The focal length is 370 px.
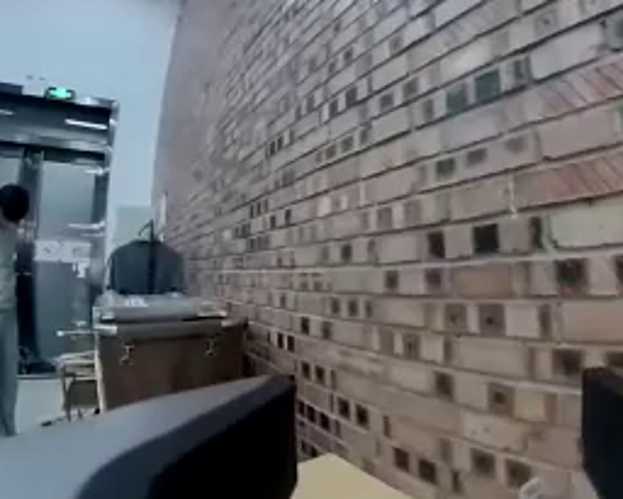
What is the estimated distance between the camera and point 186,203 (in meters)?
2.59

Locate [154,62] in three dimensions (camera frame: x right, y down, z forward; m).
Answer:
(-2.294, -2.457, 4.765)

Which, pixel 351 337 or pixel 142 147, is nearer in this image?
pixel 351 337

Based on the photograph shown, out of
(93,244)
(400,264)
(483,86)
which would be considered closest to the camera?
(483,86)

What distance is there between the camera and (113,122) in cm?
460.0

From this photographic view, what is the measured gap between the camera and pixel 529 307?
0.44m

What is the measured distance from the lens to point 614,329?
1.100ft

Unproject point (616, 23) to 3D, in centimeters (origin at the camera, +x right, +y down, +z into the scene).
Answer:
(36.4, -27.9, 29.0)

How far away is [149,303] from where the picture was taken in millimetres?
1361

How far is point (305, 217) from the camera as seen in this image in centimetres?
100.9

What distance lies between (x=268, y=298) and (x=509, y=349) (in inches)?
34.19

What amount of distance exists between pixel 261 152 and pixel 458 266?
94.9 centimetres

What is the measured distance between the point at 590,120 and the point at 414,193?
1.095ft

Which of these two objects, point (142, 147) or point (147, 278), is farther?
point (142, 147)

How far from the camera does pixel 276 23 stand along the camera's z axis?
129.9cm

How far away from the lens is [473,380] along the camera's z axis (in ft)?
1.74

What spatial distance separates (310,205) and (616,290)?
0.76 m

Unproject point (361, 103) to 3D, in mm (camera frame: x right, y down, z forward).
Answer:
(101, -326, 779)

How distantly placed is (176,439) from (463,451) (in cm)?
61.7

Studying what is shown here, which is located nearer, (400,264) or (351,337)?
(400,264)

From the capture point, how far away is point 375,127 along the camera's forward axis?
73.5 cm

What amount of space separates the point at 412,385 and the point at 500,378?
0.20m

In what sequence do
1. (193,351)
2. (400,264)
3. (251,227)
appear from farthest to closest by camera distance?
(251,227) → (193,351) → (400,264)
